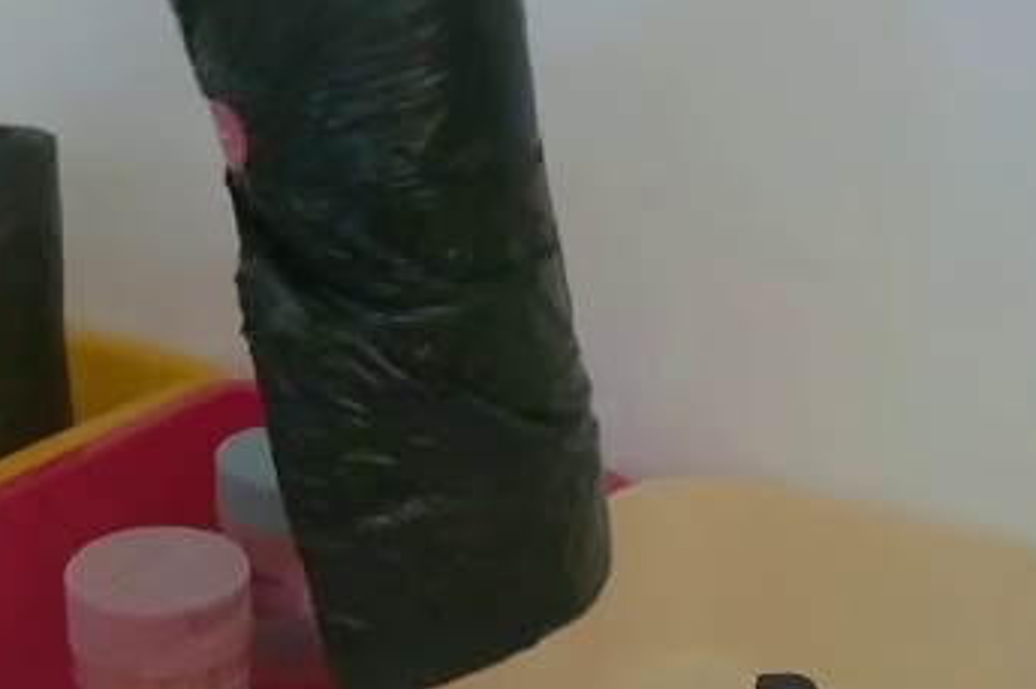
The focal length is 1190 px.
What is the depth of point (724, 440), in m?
0.416
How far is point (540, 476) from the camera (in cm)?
18.2
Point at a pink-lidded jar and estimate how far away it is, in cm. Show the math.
Pixel: (158, 597)
Opposite edges: (73, 655), (248, 655)
Size in pixels = 248 - 73 = 175 px
True size ≈ 4.5 cm
Distance from the camera = focal length * true size / size in pixels = 1190 * 4.5 / 175 = 30.6 cm
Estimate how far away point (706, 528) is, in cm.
40.6
